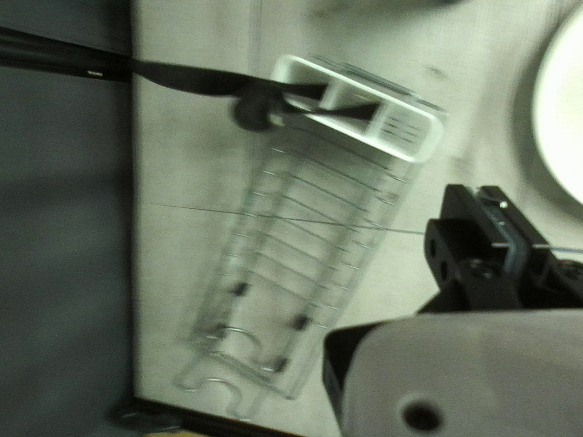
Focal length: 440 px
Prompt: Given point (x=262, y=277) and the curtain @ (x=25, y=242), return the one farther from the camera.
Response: Point (x=262, y=277).

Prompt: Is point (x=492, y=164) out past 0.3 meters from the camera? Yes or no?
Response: Yes.

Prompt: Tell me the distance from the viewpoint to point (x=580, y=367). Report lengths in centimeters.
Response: 7.0 centimeters.

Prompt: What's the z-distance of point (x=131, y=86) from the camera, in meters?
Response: 0.567 meters.

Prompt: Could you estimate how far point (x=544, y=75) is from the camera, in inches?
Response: 16.4 inches.

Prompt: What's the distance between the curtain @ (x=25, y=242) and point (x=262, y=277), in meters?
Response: 0.274 meters.

